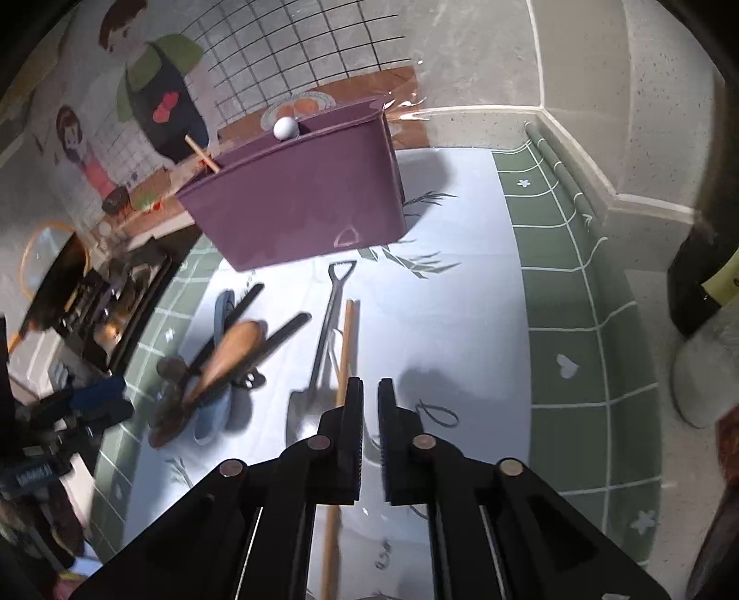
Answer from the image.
farther object (the spot at pixel (599, 239) | the spot at pixel (587, 424)): The spot at pixel (599, 239)
farther object (the spot at pixel (557, 487) | the spot at pixel (223, 502)): The spot at pixel (557, 487)
farther object (the spot at pixel (383, 529) | the spot at pixel (136, 370)): The spot at pixel (136, 370)
